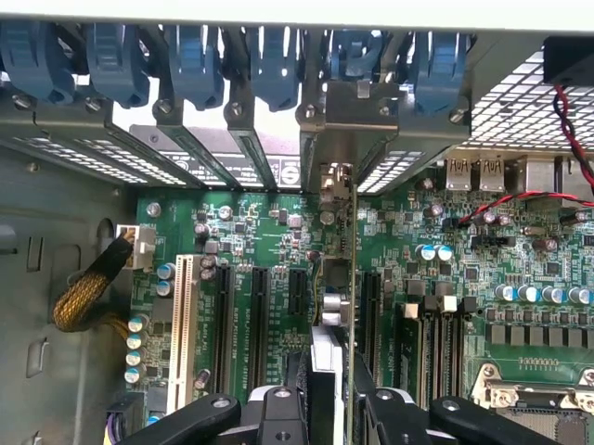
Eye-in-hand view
Query: What distance separates the spot at pixel (x=24, y=318) from the camera?
Result: 14.1 centimetres
Query: Report the depth value at the motherboard at pixel (x=270, y=232).
Result: 21.1 centimetres
Query: What is the distance between the camera and the spot at pixel (x=493, y=68)?
Result: 9.9 centimetres
Query: The spot at pixel (x=187, y=175) or the spot at pixel (x=482, y=107): which one is farther away from the camera?
Result: the spot at pixel (x=187, y=175)
